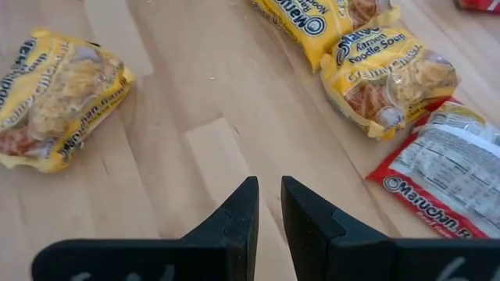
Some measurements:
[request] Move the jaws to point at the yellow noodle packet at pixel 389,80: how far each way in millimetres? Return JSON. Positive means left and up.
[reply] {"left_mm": -116, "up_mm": 28}
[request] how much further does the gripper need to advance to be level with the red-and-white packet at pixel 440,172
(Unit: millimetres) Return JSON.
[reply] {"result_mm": 93}
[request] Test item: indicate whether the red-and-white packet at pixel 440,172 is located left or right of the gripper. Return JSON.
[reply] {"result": "right"}
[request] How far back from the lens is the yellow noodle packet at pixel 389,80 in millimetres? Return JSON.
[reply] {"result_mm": 227}
